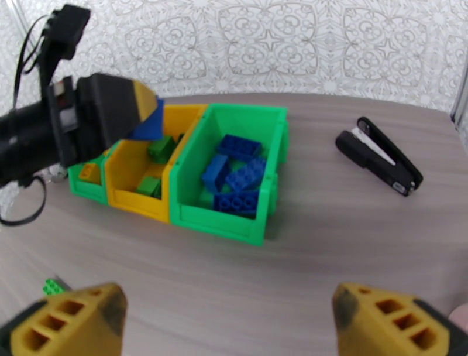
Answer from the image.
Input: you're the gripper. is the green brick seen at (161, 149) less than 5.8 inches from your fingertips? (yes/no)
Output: No.
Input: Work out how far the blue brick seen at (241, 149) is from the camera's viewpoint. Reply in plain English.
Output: That's 14.5 inches.
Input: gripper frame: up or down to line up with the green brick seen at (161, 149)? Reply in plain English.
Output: It's down.
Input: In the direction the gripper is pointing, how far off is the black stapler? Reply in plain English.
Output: That'd be 9.8 inches.
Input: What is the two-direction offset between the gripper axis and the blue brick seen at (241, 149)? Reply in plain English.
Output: Shift 0.4 inches right and 1.7 inches down.
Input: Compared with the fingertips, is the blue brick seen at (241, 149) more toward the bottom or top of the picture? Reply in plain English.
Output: The blue brick seen at (241, 149) is nearer the top of the picture than the fingertips.
